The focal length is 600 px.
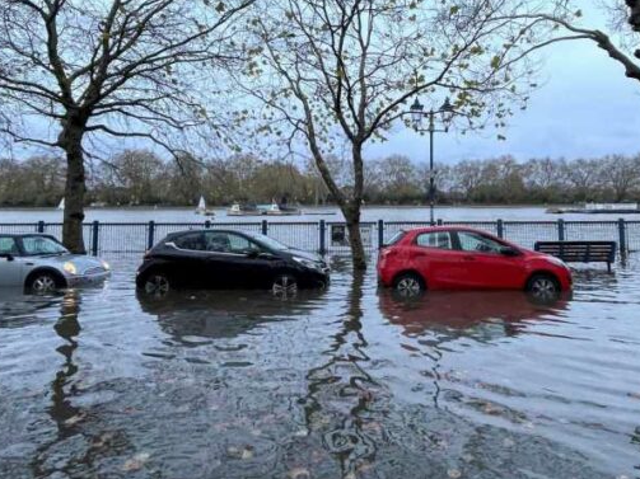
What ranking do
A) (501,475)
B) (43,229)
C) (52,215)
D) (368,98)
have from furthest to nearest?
(52,215) → (43,229) → (368,98) → (501,475)

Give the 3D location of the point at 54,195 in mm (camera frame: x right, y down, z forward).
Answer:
(-16223, -2721, 35907)

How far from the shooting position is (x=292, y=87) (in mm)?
16947

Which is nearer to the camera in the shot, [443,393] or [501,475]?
[501,475]

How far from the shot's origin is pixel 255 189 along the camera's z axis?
816 inches

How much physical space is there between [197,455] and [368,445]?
1.09 metres

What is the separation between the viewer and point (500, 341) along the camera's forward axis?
7.02 meters

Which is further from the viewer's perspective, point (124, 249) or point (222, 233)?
point (124, 249)

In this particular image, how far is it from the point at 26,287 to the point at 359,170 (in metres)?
8.82

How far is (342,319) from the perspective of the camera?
8.61 metres

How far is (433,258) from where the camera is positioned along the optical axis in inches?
459

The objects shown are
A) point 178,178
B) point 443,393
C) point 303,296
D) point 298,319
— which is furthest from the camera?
point 178,178

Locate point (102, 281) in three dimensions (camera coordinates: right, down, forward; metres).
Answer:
(-4.87, 0.94, 13.19)

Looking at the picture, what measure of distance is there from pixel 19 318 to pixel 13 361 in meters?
3.00

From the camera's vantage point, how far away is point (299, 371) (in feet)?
18.6

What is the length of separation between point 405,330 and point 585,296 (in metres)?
5.03

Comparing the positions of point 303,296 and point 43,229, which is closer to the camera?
point 303,296

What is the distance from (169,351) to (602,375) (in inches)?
174

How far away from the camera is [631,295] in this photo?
11.2 meters

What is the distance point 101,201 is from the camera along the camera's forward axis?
27.2 meters

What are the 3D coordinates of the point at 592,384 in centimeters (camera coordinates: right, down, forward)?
(236, 126, 522)

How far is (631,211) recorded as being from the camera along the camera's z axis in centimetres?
6316

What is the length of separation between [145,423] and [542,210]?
80.3 meters
